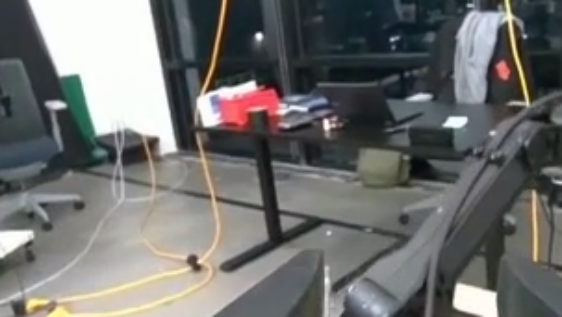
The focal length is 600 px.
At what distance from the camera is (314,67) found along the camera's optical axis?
4467mm

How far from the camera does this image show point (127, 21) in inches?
216.39

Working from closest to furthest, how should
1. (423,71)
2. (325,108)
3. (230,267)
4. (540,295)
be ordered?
(540,295)
(325,108)
(230,267)
(423,71)

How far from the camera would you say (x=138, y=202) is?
444.2 cm

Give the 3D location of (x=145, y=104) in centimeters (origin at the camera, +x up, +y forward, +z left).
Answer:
(48.5, 565.9, 120.9)

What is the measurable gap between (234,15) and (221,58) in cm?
38.0

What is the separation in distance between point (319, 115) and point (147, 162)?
303.6cm

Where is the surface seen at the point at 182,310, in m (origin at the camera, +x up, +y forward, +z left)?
(-0.706, 2.835, 0.446)

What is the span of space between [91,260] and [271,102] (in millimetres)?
1460

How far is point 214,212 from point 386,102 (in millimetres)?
1933

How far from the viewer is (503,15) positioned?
3.03 m

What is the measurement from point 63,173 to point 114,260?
2.13 m

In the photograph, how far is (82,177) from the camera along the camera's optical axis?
5.35 m

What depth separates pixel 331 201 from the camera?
3.98 m

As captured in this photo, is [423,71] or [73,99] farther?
[73,99]

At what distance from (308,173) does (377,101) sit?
7.263 ft

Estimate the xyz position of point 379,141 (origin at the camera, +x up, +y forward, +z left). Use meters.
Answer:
(0.064, 2.320, -0.387)

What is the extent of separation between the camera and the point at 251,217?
388.5 cm

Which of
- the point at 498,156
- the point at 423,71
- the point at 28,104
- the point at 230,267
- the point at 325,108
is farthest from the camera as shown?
the point at 28,104

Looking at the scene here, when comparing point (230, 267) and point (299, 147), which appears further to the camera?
point (299, 147)

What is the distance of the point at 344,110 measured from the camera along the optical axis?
8.477 feet

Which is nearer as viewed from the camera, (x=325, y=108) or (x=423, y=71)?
(x=325, y=108)

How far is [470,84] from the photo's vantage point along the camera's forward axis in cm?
317.9
